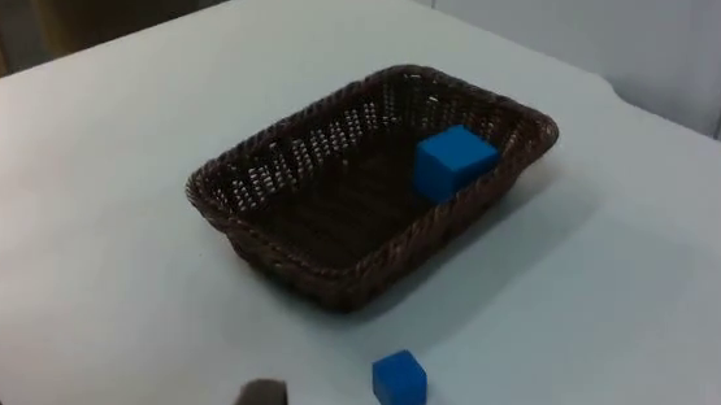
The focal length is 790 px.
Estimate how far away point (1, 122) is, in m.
0.853
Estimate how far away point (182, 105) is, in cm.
86.9
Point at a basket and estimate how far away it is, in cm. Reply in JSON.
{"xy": [313, 200], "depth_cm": 70.9}
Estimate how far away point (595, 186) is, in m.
0.727
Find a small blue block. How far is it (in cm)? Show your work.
Pixel: (399, 379)
Opposite edges: (376, 394), (424, 372)
Apparent span = √((424 - 376)² + (394 - 372)²) = 53 px
True span ≈ 3.6 cm
Depth = focal length · true span / apparent span = 790 · 3.6 / 53 = 53.7 cm
